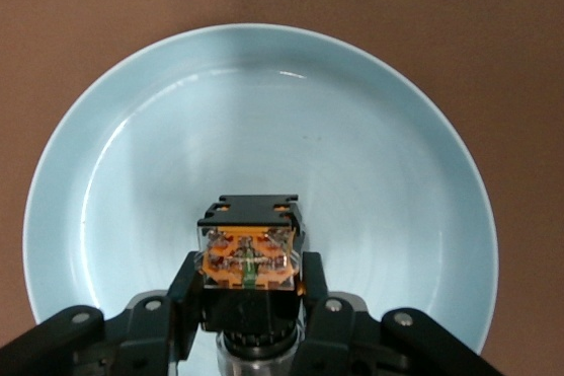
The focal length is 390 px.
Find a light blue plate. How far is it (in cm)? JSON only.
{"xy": [215, 111], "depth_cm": 16.2}
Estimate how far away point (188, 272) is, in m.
0.141
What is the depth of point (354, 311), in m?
0.119
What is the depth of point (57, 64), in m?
0.172
